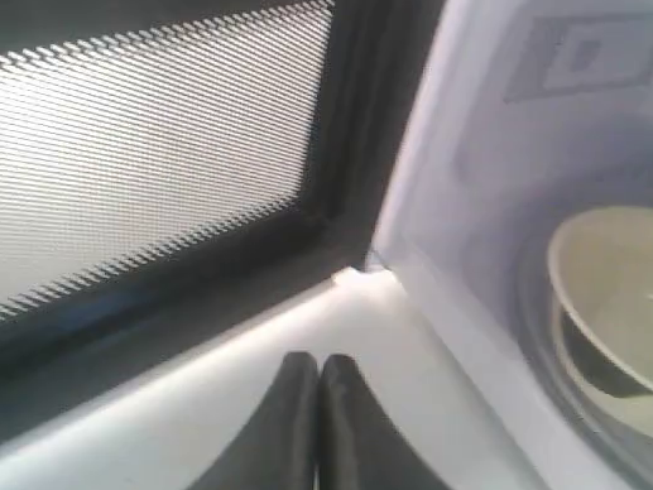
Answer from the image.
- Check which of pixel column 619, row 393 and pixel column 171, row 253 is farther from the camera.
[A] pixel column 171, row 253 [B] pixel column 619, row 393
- A
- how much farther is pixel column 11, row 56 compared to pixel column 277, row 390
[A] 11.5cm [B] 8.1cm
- A
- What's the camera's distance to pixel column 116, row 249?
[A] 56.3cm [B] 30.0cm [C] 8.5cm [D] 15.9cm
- B
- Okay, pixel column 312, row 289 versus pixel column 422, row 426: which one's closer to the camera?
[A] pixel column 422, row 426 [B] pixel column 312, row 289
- A
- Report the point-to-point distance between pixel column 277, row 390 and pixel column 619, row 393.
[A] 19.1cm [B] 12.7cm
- A
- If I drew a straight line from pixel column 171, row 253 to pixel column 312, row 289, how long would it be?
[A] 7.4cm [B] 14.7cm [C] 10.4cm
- C
